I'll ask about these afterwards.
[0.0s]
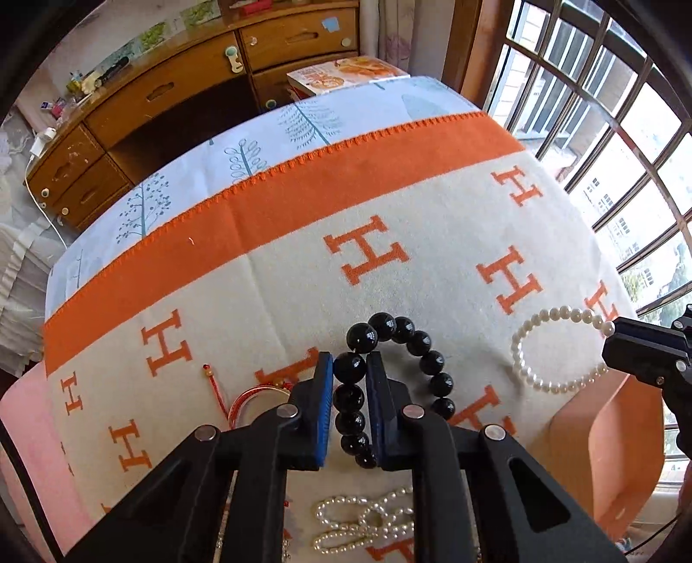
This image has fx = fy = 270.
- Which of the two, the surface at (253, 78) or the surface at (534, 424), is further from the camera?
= surface at (253, 78)
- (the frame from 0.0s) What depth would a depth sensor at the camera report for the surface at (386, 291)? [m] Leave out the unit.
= 0.178
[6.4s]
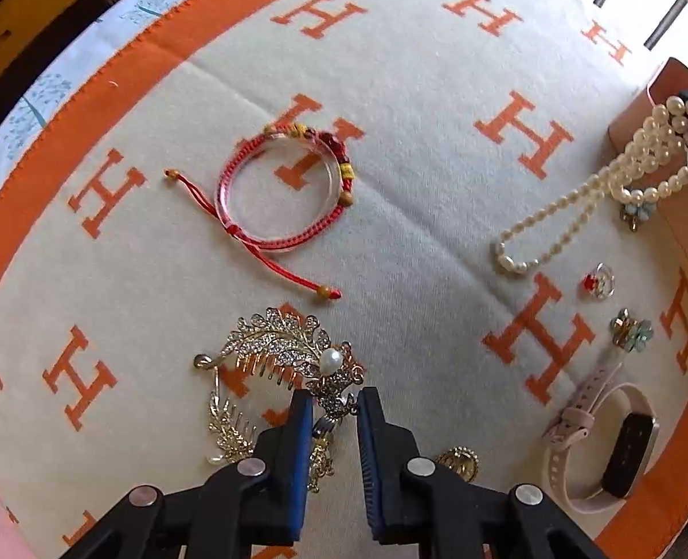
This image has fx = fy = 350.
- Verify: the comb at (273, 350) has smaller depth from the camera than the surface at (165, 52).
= Yes
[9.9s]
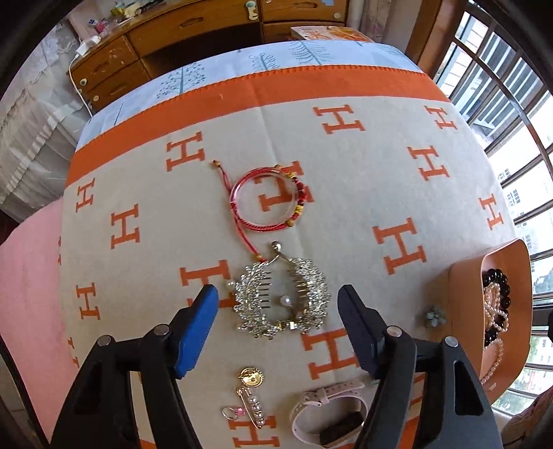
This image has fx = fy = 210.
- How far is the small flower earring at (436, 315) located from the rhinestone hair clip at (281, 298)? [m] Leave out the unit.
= 0.141
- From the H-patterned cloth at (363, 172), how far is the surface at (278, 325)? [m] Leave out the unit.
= 0.157
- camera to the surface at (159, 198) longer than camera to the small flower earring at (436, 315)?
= Yes
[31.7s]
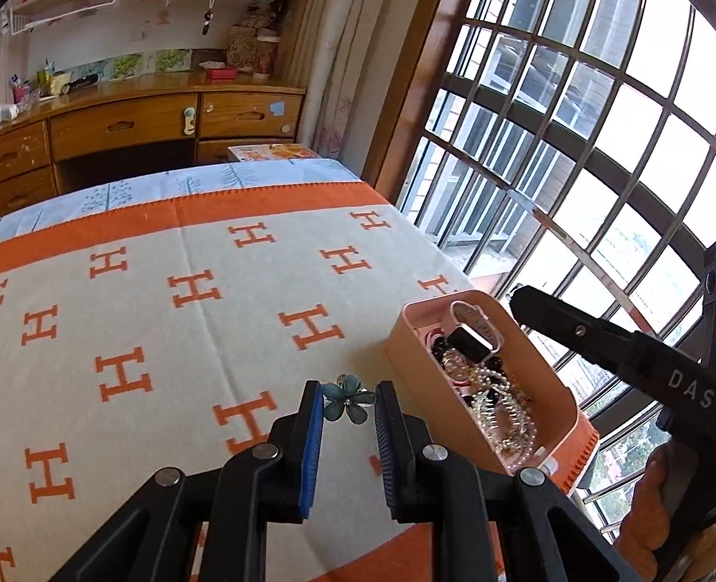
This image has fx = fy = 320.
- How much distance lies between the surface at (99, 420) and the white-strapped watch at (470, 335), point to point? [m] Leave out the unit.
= 0.312
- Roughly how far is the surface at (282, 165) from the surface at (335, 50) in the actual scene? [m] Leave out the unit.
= 0.613
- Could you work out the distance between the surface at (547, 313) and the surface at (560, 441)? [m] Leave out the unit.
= 0.160
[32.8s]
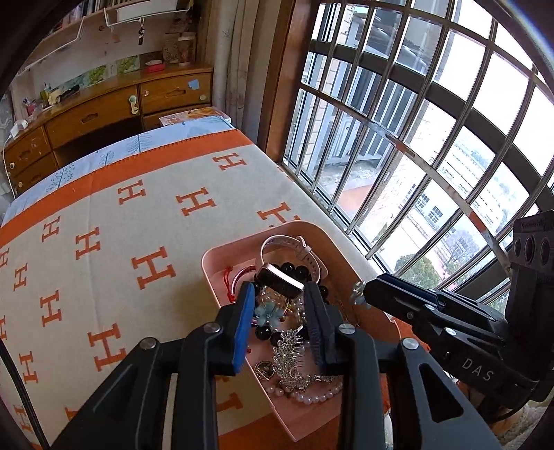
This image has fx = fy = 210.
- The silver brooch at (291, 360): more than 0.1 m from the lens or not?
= Yes
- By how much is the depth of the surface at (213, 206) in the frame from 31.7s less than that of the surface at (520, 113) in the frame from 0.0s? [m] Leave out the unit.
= 0.078
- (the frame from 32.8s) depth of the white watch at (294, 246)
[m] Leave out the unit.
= 0.224
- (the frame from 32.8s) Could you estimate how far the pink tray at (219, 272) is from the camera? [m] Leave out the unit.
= 0.215
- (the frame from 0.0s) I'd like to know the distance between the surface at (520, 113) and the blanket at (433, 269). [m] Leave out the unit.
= 0.668
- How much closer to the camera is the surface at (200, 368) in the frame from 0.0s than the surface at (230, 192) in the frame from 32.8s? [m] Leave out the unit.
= 0.135
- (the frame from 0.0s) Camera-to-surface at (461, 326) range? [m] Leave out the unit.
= 0.168
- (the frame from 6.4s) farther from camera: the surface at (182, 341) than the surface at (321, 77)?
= No
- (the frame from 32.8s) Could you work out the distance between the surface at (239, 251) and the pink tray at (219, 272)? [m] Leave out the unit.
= 0.033
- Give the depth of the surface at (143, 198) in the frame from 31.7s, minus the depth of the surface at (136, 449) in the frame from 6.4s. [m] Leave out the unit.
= 0.231
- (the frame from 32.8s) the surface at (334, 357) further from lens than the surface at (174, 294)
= No
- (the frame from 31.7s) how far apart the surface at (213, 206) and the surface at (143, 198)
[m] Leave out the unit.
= 0.115
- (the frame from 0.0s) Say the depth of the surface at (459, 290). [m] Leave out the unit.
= 0.175
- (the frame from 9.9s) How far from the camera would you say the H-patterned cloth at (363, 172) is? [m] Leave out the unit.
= 0.185
